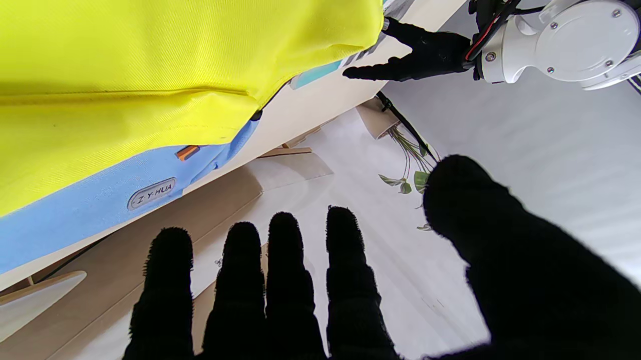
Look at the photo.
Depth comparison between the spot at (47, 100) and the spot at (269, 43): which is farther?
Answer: The spot at (269, 43).
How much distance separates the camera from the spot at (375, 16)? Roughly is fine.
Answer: Around 17 centimetres.
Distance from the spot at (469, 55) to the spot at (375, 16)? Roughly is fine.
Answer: Around 26 centimetres.
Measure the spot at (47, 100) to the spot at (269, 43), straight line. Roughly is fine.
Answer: Around 13 centimetres.
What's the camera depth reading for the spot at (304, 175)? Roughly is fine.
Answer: Around 76 centimetres.
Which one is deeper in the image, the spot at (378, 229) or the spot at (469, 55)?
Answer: The spot at (378, 229).
